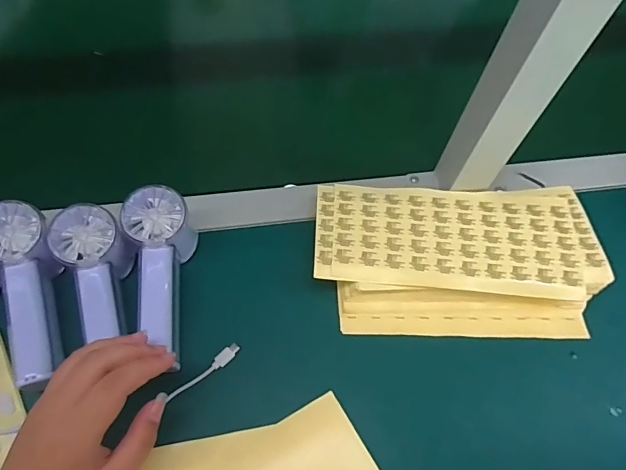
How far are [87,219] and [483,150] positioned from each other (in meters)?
0.340

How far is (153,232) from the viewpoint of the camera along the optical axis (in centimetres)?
35.8

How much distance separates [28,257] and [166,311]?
121 millimetres

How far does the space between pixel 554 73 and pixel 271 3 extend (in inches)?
18.77

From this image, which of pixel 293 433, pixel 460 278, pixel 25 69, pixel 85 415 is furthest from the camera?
pixel 25 69

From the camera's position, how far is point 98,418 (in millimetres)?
244

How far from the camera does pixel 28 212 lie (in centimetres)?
35.5

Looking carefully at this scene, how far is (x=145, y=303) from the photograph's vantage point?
341 mm

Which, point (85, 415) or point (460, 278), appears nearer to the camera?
point (85, 415)

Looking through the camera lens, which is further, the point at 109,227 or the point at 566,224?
the point at 566,224

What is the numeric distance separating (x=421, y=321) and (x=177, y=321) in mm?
216

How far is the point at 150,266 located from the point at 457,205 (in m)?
0.283

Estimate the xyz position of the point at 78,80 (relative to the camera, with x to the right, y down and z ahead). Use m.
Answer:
(-0.769, -0.499, 1.436)

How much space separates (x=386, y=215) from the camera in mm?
413

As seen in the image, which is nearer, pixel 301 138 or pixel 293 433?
pixel 293 433

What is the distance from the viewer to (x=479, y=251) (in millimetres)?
399

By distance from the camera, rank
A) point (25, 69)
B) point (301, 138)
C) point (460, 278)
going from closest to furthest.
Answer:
point (460, 278), point (301, 138), point (25, 69)

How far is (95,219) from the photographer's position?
354mm

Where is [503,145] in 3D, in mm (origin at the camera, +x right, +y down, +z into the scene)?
(162, -74, 399)

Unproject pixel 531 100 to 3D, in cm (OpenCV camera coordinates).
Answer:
(16.2, -9.8, 35.3)

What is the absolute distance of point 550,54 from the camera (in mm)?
317

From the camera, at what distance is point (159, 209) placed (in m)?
0.363

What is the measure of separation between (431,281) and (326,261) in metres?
0.093
